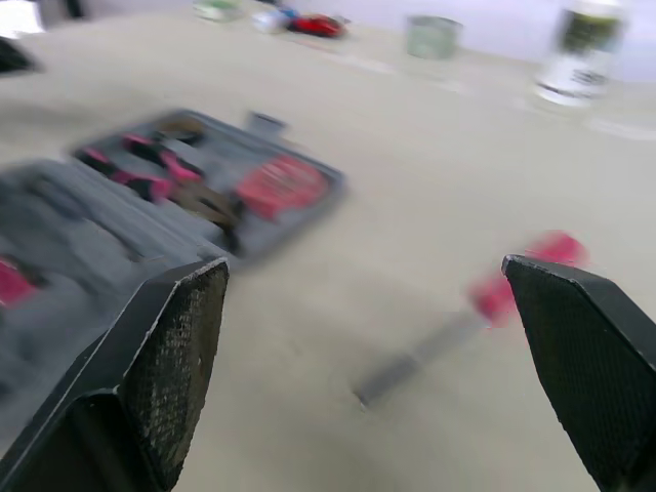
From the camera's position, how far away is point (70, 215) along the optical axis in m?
0.27

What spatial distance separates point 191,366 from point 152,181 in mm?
241

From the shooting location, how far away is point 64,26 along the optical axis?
724 mm

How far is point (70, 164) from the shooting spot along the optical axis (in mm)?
302

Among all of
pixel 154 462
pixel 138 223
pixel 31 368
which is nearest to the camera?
pixel 154 462

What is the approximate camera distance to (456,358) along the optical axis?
0.20 metres

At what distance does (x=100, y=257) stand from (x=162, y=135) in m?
0.15

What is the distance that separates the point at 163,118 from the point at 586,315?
1.245 ft

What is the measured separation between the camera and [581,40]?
42.7 centimetres

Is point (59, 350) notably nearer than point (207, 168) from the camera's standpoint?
Yes

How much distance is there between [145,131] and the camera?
1.159 feet

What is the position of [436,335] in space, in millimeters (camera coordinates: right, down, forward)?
(58, 49, 215)

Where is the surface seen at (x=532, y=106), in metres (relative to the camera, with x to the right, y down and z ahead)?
(0.259, -0.176, 0.508)

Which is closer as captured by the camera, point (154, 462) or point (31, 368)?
point (154, 462)

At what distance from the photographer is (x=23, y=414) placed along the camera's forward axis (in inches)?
6.37

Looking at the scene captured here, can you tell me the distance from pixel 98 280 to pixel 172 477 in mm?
189

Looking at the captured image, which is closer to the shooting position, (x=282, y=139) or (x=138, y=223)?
(x=138, y=223)

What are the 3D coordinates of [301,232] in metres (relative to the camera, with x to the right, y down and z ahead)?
(-0.019, -0.009, 0.282)

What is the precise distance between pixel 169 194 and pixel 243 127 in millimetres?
162

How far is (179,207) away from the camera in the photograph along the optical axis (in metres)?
0.27

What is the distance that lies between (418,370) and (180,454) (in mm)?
149

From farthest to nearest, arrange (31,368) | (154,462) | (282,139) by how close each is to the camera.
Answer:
1. (282,139)
2. (31,368)
3. (154,462)

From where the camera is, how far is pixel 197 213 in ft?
0.86
